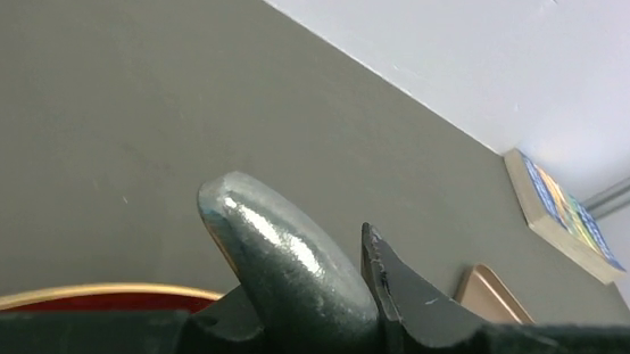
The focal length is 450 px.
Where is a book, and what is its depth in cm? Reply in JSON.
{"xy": [556, 216], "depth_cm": 56.5}
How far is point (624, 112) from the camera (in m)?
0.598
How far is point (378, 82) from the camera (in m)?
0.484
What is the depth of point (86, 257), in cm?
18.0
